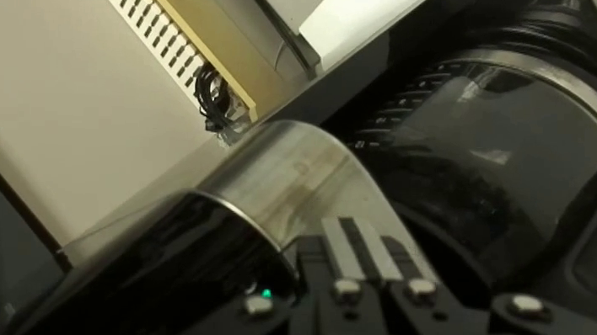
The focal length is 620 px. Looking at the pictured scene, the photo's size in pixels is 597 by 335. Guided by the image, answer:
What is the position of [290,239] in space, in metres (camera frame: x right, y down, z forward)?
(-0.002, 0.020, 0.170)

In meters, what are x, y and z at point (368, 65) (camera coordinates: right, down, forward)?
(0.034, -0.050, 0.314)

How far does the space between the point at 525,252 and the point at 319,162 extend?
0.455ft

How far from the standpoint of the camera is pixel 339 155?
0.19 m

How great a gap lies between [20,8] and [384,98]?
0.41 metres

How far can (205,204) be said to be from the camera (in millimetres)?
175

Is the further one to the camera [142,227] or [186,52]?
[186,52]

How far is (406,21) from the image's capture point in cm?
33.7

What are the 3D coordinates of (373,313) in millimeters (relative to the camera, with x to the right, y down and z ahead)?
(14, 29, 122)

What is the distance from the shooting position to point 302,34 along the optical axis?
0.51 meters

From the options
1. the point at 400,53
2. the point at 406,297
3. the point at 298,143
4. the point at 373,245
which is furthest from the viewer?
the point at 400,53

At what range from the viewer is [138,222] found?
18.3cm

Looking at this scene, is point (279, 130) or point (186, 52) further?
point (186, 52)

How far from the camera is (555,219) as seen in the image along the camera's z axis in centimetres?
29.6

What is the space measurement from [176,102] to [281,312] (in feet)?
1.69

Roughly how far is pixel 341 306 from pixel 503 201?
7.32 inches

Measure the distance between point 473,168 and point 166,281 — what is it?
0.563 ft

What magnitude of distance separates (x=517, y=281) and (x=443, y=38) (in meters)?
0.14

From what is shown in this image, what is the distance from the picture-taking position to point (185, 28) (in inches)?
21.74

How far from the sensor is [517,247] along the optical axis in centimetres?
28.1

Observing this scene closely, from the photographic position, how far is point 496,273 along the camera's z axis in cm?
27.1

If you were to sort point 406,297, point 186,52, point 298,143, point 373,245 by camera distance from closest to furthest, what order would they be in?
point 406,297 → point 373,245 → point 298,143 → point 186,52

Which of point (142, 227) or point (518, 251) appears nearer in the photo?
point (142, 227)
